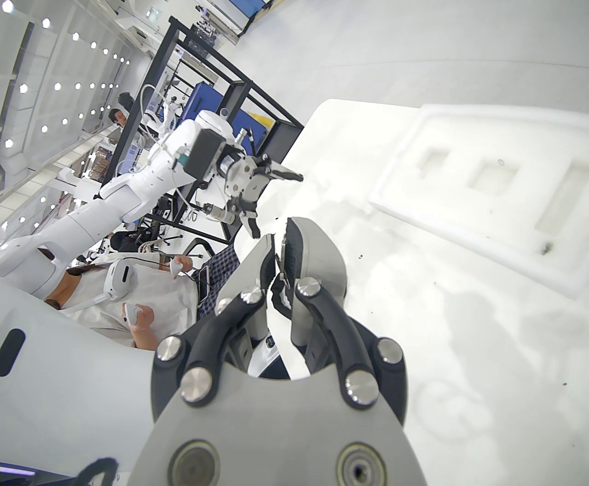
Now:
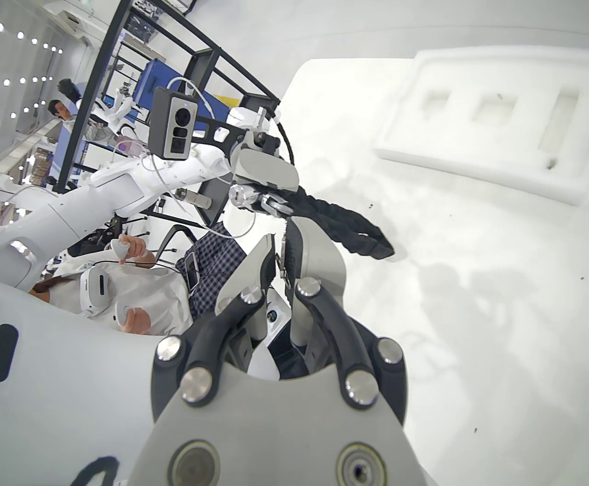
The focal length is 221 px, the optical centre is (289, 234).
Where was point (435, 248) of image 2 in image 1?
[415, 315]
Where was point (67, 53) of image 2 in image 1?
[133, 65]
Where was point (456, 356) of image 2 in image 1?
[417, 437]
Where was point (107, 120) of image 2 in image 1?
[158, 131]
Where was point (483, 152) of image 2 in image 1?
[474, 223]
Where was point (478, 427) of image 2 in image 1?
out of view
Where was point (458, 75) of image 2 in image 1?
[460, 134]
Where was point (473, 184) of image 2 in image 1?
[463, 254]
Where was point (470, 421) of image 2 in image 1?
out of view
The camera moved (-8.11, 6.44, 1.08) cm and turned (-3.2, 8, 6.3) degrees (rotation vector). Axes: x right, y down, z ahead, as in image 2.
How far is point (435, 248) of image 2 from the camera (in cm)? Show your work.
In image 1: (415, 315)
Lens distortion: small
Corrected for the turn = (415, 315) rotated by (3.2, -8, -6.3) degrees = (382, 285)
Disparity in x = 382 − 435 = -53 px
Pixels from centre = 382 − 289 = 93 px
Depth = (focal length × move right − pixels from centre × move ahead) ÷ disparity = (221 × (-8.11) − 93 × 1.08) ÷ (-53) = (-1792.31 − 100.44) ÷ (-53) = -1892.75 ÷ (-53) = 35.7 cm
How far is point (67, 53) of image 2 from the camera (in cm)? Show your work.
In image 1: (133, 65)
Lens distortion: too large to triangulate
Depth by eye ≈ 421.3 cm
